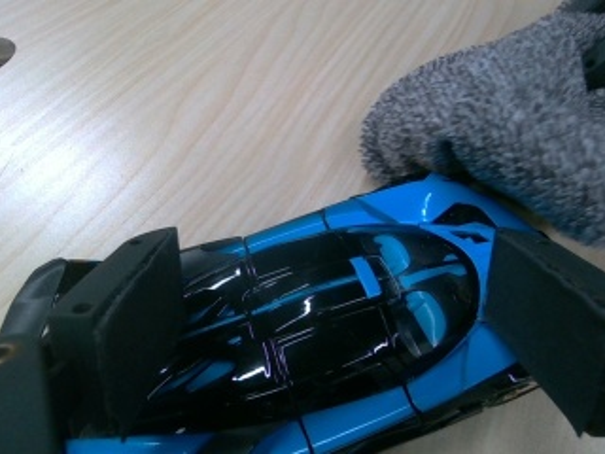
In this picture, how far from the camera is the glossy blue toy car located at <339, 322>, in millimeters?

95 millimeters.

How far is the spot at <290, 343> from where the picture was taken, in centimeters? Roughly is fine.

9 centimeters.

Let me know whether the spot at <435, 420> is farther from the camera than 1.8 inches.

Yes.

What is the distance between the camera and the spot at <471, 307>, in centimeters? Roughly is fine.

10 centimeters.

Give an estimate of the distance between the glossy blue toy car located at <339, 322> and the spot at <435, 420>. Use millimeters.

32 millimeters.

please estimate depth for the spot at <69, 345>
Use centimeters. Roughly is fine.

6 centimeters.

